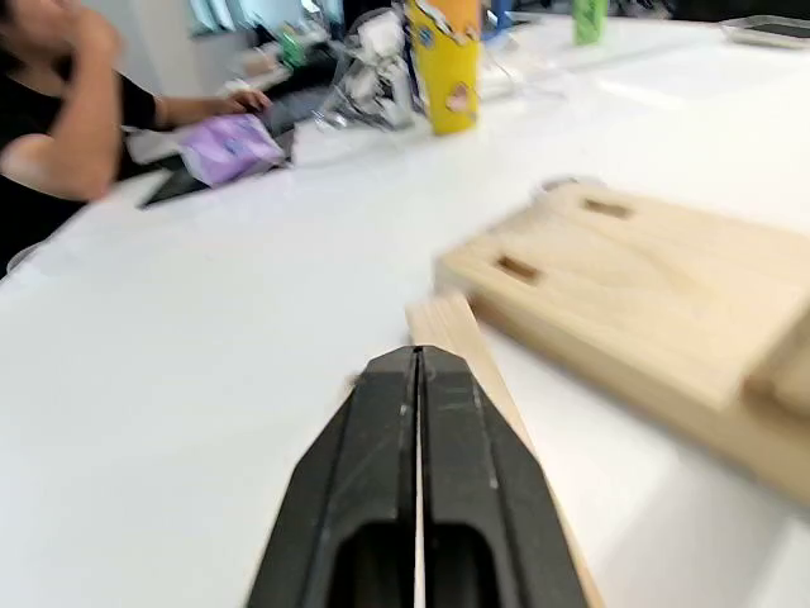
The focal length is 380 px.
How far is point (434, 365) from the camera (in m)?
0.081
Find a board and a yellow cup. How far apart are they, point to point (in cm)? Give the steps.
Board: at (673, 304), depth ≈ 17.8 cm
Yellow cup: at (446, 25), depth ≈ 45.1 cm
Difference across the image ≈ 35.6 cm
Depth difference = 45.1 - 17.8 = 27.3 cm
Distance = √(difference across the image² + depth difference²) = √(35.6² + 27.3²) = 44.9 cm
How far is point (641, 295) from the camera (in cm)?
18.6
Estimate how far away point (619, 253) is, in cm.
21.2
